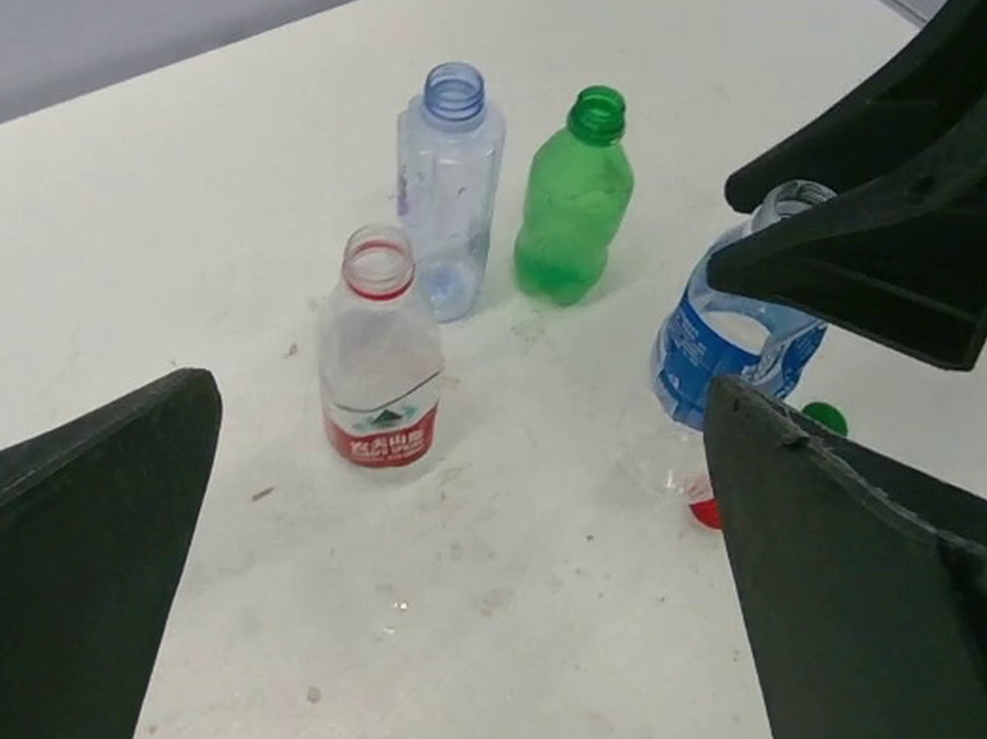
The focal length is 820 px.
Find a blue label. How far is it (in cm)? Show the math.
Pixel: (683, 365)
Edge pixels: (661, 355), (794, 385)
Apparent size = √((794 - 661)² + (385 - 355)²) = 136 px
Physical size ≈ 5.3 cm
Distance = focal length × physical size / apparent size = 820 × 5.3 / 136 = 32.0 cm
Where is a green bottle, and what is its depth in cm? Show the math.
Pixel: (577, 191)
Edge pixels: (529, 177), (624, 209)
Apparent size = √((624 - 529)² + (209 - 177)²) = 100 px
Physical size ≈ 5.8 cm
Distance = focal length × physical size / apparent size = 820 × 5.8 / 100 = 47.6 cm
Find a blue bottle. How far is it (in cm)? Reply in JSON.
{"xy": [449, 123], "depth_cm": 40.3}
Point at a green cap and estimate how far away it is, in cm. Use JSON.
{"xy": [600, 104], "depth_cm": 43.3}
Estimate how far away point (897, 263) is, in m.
0.23
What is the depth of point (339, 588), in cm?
43.3
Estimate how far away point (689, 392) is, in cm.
31.1
